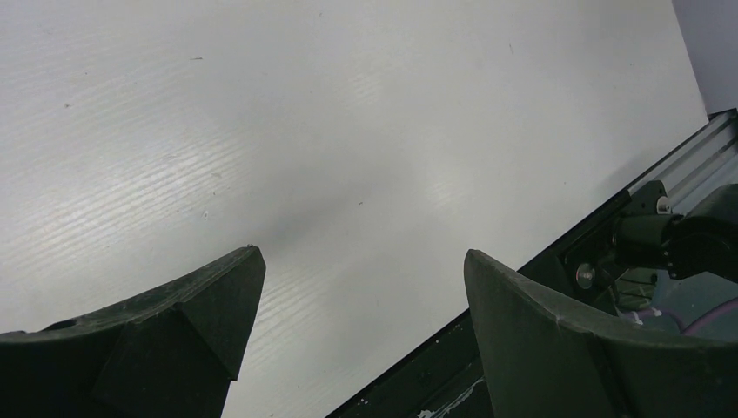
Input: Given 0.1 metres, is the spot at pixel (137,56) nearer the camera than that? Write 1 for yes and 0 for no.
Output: 0
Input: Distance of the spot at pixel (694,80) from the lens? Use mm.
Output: The camera is 527 millimetres from the spot at pixel (694,80).
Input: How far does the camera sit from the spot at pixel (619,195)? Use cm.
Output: The depth is 46.6 centimetres.
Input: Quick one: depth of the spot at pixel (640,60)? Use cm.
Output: It's roughly 48.5 centimetres from the lens.
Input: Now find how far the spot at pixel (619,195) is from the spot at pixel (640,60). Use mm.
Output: Somewhere around 182 millimetres.
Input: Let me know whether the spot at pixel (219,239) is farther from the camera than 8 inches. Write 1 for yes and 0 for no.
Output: 1
